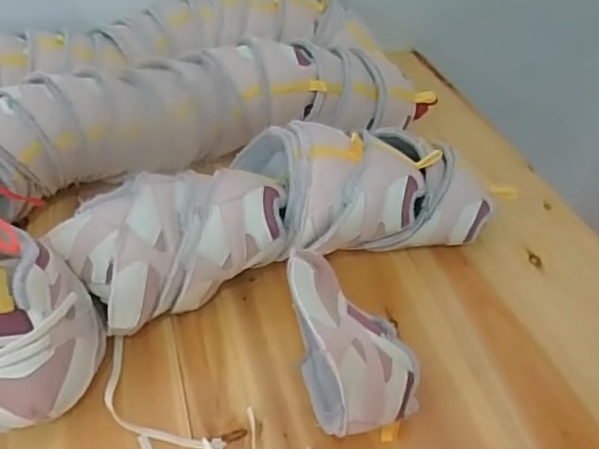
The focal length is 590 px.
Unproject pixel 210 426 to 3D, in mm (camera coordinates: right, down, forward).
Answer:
(-63, 143, 416)

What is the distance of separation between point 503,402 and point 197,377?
227 mm

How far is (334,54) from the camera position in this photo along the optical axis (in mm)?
612

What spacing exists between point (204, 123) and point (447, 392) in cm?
34.0

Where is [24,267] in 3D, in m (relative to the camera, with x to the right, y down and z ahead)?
(-0.175, 0.027, 0.383)

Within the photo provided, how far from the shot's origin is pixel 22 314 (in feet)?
1.30

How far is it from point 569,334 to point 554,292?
0.04 m

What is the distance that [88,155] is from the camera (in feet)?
1.82

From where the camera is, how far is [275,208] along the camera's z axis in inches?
18.08

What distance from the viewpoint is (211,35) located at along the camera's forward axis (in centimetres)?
65.5

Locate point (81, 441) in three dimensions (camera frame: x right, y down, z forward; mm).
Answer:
(-152, 152, 413)

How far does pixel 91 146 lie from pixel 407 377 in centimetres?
35.6

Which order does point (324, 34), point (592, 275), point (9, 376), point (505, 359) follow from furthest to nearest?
point (324, 34) > point (592, 275) > point (505, 359) > point (9, 376)

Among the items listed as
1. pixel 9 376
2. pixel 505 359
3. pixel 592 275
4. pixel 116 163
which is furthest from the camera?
pixel 116 163

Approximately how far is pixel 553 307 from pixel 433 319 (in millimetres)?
103

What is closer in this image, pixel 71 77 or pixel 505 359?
pixel 505 359

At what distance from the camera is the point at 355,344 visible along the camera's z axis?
365 mm

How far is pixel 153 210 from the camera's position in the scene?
439 mm

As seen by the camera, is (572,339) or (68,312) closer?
(68,312)

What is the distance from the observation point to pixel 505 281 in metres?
0.50

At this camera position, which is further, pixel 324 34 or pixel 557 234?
pixel 324 34

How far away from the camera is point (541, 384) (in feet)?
1.40

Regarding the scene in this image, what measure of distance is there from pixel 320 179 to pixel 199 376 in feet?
0.58
